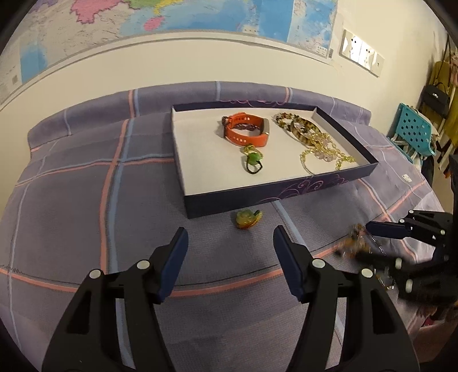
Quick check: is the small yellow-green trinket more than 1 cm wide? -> yes
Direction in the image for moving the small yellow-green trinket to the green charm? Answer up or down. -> up
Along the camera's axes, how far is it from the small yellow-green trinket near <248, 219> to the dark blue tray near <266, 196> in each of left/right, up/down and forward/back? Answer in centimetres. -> right 1.9; up 1.9; forward 1.3
